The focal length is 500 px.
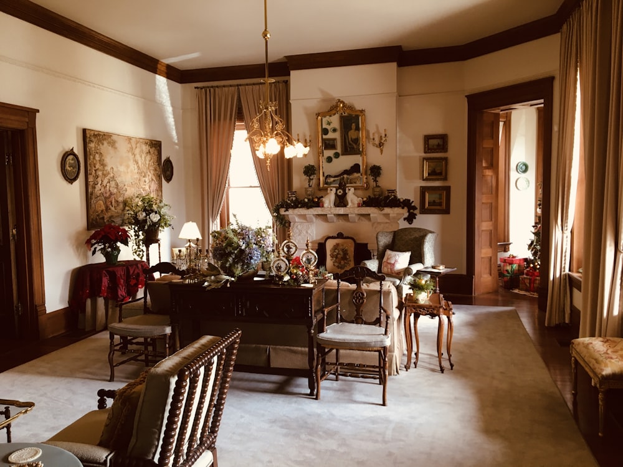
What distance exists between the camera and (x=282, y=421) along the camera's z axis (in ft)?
12.2

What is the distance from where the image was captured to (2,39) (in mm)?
5406

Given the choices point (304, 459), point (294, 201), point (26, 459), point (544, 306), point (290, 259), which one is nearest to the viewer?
point (26, 459)

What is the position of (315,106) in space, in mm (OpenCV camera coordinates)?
(68, -2127, 8297)

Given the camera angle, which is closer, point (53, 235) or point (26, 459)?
point (26, 459)

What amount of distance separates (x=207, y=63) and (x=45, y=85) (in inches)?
126

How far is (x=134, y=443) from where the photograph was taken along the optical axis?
2.08 meters

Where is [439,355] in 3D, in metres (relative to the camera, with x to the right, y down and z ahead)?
(1.20, 1.14, 4.64)

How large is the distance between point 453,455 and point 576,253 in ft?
12.7

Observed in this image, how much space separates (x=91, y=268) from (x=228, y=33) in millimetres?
3769

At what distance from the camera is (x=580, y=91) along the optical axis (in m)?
5.55

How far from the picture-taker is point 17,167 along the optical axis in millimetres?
5703

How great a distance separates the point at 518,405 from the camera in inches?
154

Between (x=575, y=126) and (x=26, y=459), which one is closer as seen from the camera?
(x=26, y=459)

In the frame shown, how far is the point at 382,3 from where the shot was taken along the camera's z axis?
610cm

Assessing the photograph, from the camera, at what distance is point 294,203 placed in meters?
8.27

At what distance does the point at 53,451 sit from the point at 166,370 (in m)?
0.54

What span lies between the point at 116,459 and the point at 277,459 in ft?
4.39

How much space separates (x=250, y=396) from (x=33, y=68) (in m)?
4.59

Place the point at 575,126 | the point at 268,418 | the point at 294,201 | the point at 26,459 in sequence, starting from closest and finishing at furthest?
the point at 26,459
the point at 268,418
the point at 575,126
the point at 294,201

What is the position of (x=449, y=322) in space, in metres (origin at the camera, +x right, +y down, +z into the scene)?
(1.27, 0.81, 4.56)

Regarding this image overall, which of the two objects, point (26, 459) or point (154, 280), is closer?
point (26, 459)

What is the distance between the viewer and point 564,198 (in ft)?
19.6
